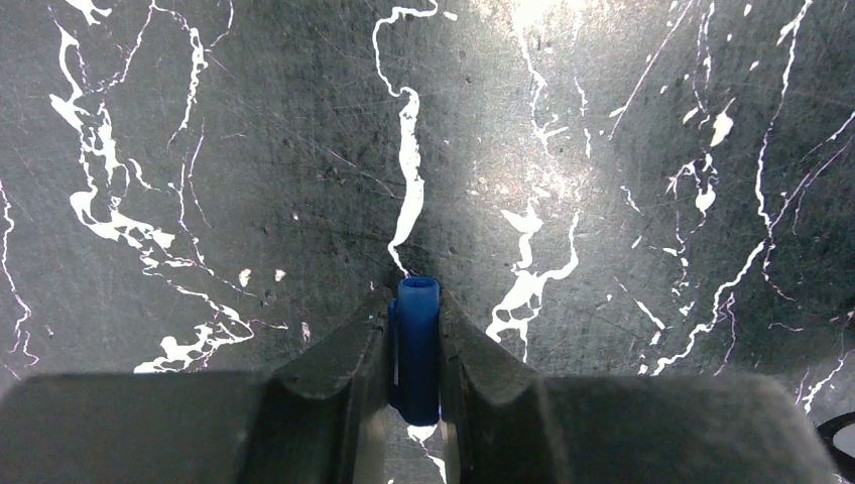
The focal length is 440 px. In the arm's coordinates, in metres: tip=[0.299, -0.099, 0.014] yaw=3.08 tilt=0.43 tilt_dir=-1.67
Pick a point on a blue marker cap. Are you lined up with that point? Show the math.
Blue marker cap: at (413, 310)
Going straight down, the gripper lands at: (412, 298)
Error right in the image ≈ 0.001 m
Error up in the image ≈ 0.017 m, after correcting for the viewing angle (in raw pixels, the point is below the landing spot)
Image right, in the arm's axes = (cos(yaw), sin(yaw)) = (cos(3.08), sin(3.08)) = (-0.998, 0.062)
Image up, in the arm's axes = (-sin(yaw), cos(yaw)) = (-0.062, -0.998)
Move = error right × image right + error up × image up = 0.001 × (-0.998, 0.062) + 0.017 × (-0.062, -0.998) = (-0.002, -0.017) m
Goal = tip + move = (0.299, -0.099) + (-0.002, -0.017) = (0.297, -0.116) m
Length of the move = √((-0.002)² + (-0.017)²) = 0.017 m
Lined up (within 0.02 m)? 0.017 < 0.02, so yes
